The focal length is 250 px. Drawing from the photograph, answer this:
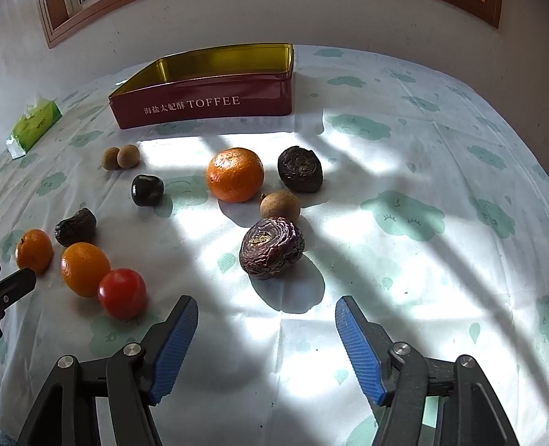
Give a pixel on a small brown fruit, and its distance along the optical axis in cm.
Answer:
(280, 204), 15.1 cm

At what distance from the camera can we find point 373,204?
0.576ft

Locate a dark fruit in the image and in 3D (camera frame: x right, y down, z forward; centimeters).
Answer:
(300,168), at (1.9, -3.9, 17.4)

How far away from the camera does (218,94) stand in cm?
23.8

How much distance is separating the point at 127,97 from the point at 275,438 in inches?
13.83

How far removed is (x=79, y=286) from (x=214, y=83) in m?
0.224

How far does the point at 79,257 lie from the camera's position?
12.0 centimetres

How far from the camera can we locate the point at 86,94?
17.55 inches

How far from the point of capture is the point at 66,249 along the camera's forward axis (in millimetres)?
125

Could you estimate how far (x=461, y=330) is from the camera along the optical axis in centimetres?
11.3

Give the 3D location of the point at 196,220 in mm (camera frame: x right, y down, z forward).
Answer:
(-56, -2, 172)

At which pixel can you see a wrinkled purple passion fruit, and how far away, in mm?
[270, 246], 128 mm

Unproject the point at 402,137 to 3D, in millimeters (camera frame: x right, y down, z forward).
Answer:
(139, -95, 234)

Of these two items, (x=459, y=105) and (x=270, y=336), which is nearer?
(x=270, y=336)

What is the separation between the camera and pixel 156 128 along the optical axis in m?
0.261

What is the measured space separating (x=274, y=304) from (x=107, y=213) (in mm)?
162

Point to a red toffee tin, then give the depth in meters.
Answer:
(203, 99), 0.242 meters

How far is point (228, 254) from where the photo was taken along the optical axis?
0.154 m

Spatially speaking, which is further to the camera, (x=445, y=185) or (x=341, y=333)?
(x=445, y=185)

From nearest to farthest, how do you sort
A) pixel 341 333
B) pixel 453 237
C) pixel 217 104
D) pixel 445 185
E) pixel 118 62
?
1. pixel 341 333
2. pixel 453 237
3. pixel 445 185
4. pixel 217 104
5. pixel 118 62

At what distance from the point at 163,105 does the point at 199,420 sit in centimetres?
30.1
